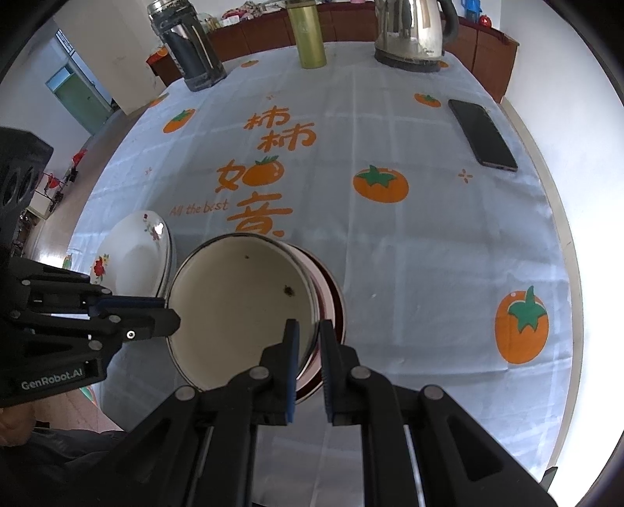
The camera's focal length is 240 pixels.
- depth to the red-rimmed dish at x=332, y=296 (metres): 0.16
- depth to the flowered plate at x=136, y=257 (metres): 0.27
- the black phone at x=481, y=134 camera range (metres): 0.25
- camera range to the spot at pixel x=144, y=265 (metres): 0.26
